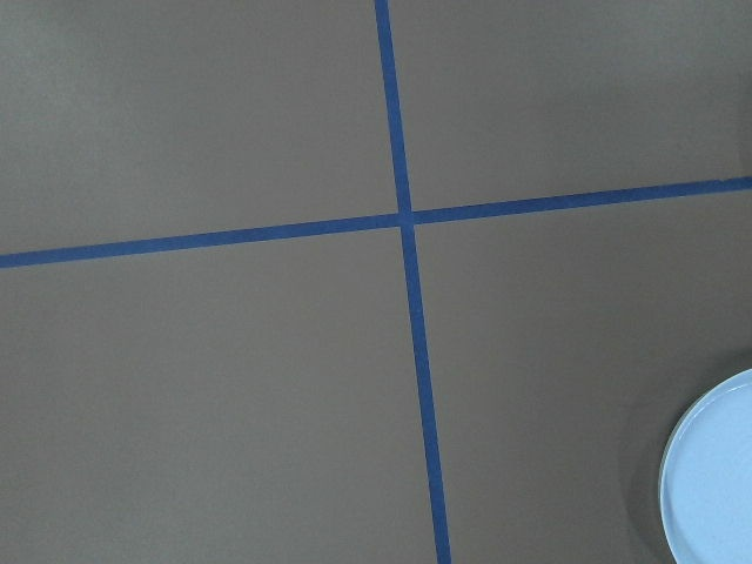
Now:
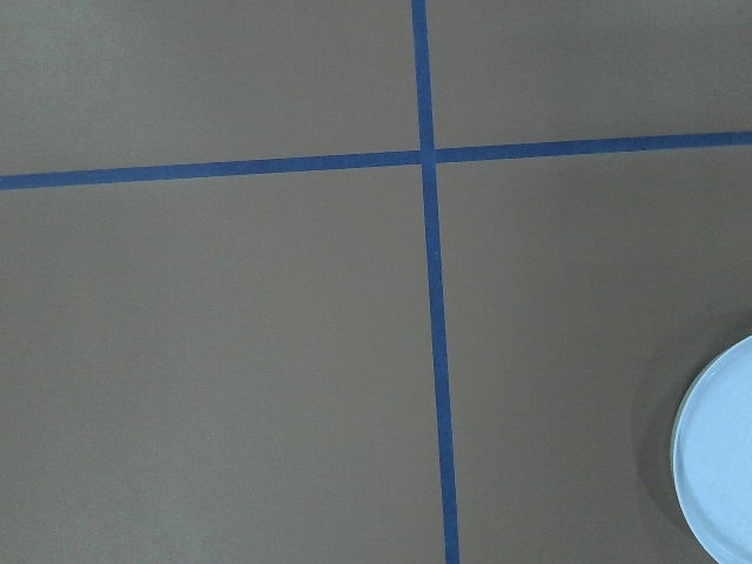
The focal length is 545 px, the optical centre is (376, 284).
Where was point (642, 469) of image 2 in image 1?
[631, 514]
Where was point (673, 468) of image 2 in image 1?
[661, 512]
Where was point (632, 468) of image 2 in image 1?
[622, 513]
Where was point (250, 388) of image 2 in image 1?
[243, 452]
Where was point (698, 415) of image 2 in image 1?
[682, 457]
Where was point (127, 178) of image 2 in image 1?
[116, 252]
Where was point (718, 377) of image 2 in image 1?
[699, 419]
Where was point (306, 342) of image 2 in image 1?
[296, 404]
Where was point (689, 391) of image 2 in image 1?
[671, 436]
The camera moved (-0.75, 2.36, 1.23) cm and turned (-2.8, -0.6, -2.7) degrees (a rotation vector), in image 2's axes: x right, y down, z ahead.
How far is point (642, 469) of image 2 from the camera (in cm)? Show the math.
In image 1: (631, 514)
Lens distortion: small
Without the rotation = (631, 514) rotated by (2.8, 0.6, 2.7) degrees = (623, 496)
Disparity in y = 496 − 469 = 27 px
Pixels from centre = 496 − 284 = 212 px
Depth = (focal length × move down − pixels from centre × move ahead) / disparity = (545 × 2.36 − 212 × 1.23) / 27 = (1286.2 − 260.76) / 27 = 1025.44 / 27 = 38.0 cm
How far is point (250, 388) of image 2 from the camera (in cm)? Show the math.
In image 1: (243, 452)
Lens distortion: small
Without the rotation = (243, 452) rotated by (2.8, 0.6, 2.7) degrees = (244, 417)
Disparity in y = 417 − 388 = 29 px
Pixels from centre = 417 − 284 = 133 px
Depth = (focal length × move down − pixels from centre × move ahead) / disparity = (545 × 2.36 − 133 × 1.23) / 29 = (1286.2 − 163.59) / 29 = 1122.61 / 29 = 38.7 cm
